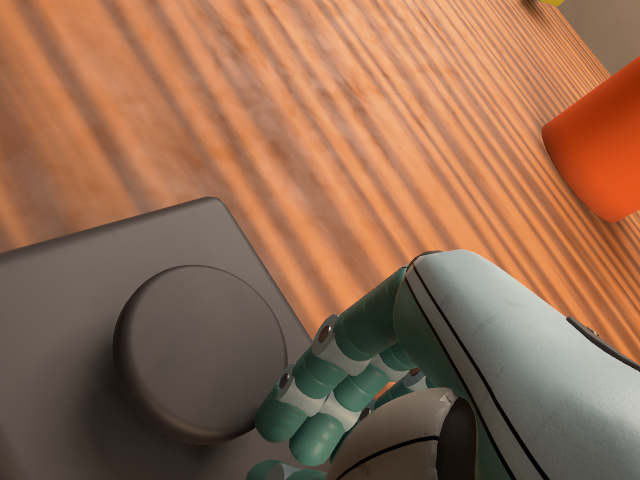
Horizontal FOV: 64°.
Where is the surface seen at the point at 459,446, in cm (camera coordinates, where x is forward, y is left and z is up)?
(9.0, -2.4, -3.6)

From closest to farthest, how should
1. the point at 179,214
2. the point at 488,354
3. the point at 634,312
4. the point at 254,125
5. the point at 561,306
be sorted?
1. the point at 488,354
2. the point at 179,214
3. the point at 254,125
4. the point at 561,306
5. the point at 634,312

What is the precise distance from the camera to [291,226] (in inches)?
15.51

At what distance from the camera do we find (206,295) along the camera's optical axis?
0.667 feet

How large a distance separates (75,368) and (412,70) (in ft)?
2.037

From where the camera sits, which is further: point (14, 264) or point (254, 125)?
point (254, 125)

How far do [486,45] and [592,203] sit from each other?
367mm

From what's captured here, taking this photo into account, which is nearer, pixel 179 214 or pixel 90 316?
pixel 90 316

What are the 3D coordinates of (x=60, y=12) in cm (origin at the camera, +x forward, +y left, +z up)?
(36.1, 18.3, 16.1)

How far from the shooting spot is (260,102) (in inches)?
17.75

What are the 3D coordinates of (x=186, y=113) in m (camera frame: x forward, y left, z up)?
(0.387, 0.101, 0.096)

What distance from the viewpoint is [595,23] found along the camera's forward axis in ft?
6.230

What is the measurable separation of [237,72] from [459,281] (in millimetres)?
384

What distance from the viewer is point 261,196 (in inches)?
15.38

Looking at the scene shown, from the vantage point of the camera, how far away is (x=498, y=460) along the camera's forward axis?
7.9 centimetres

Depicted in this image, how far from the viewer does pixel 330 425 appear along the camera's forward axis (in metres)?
0.188

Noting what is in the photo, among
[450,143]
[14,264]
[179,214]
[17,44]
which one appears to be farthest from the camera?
[450,143]

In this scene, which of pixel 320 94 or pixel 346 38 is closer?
pixel 320 94

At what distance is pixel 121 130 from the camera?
341mm

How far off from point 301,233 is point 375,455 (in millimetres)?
302

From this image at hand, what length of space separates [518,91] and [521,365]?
980mm

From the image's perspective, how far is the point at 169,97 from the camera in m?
0.385

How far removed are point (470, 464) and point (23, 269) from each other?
176 millimetres
